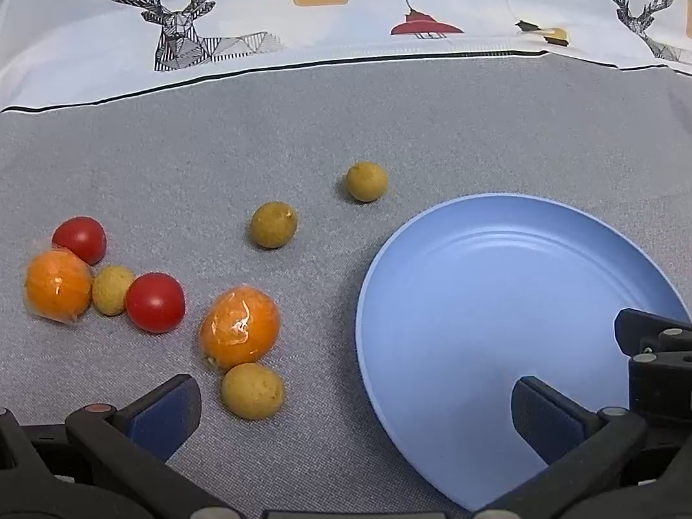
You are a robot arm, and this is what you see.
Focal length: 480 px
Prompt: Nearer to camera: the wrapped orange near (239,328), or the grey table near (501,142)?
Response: The wrapped orange.

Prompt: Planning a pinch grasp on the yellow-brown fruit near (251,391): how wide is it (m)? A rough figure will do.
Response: ~0.03m.

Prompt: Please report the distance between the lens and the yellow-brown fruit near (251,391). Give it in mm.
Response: ~204mm.

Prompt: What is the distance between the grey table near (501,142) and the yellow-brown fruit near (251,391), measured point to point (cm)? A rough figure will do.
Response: ~27cm.

